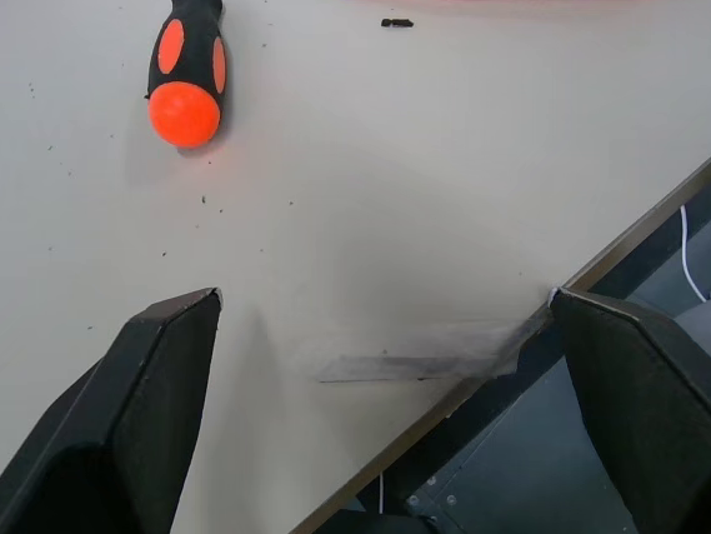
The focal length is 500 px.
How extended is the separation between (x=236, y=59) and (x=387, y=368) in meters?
0.136

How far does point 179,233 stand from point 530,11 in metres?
0.130

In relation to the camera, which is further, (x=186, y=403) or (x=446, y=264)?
(x=446, y=264)

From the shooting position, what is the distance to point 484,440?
0.737 meters

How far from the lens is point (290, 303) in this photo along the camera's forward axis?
125 millimetres

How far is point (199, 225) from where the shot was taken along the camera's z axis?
15.2cm

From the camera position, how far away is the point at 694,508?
0.062m

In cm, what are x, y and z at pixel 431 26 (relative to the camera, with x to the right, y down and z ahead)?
(2.5, -8.0, 16.6)

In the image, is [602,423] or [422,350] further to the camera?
[422,350]

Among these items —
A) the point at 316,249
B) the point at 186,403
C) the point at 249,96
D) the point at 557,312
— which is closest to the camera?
the point at 186,403

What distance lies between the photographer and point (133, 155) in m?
0.176

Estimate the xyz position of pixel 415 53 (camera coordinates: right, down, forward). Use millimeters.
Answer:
(19, -70, 163)

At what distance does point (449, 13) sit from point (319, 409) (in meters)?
0.136

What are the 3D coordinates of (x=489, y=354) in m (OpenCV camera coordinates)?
(0.029, 0.019, 0.106)

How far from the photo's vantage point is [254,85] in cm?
17.7

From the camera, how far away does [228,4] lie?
203mm

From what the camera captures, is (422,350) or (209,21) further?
(209,21)

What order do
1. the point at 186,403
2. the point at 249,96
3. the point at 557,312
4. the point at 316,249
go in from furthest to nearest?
the point at 249,96, the point at 316,249, the point at 557,312, the point at 186,403

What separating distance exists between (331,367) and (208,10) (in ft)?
0.477

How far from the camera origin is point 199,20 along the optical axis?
17.4 cm

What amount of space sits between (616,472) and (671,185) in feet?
0.233

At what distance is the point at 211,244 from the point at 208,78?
5.7 centimetres

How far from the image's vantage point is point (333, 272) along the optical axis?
0.413ft
